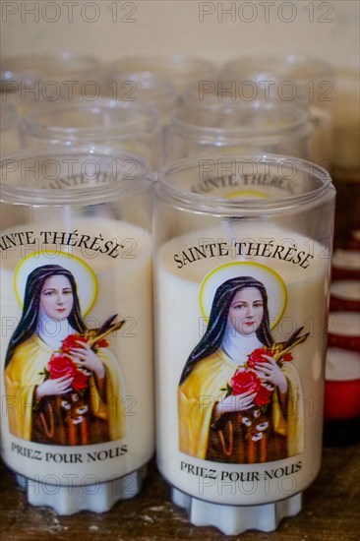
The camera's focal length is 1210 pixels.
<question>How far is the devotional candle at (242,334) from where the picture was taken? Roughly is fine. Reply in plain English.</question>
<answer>Seen from the camera, the devotional candle at (242,334) lies at a depth of 47 centimeters.</answer>
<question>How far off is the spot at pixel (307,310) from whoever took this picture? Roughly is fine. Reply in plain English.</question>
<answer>The distance from the camera to the spot at pixel (307,310) comes out to 48 centimeters.</answer>
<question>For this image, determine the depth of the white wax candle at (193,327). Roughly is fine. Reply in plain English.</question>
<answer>The white wax candle at (193,327) appears at a camera distance of 47 centimeters.</answer>
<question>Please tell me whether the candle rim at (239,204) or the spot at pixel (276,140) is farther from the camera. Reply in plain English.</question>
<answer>Depth comparison of the candle rim at (239,204) and the spot at pixel (276,140): the farther is the spot at pixel (276,140).</answer>
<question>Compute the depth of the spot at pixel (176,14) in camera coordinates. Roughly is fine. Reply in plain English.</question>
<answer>Along the camera's viewing axis, the spot at pixel (176,14) is 62 centimeters out.</answer>
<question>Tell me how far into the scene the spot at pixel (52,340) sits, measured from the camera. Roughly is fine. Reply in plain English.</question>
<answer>The spot at pixel (52,340) sits 48 centimeters from the camera.</answer>
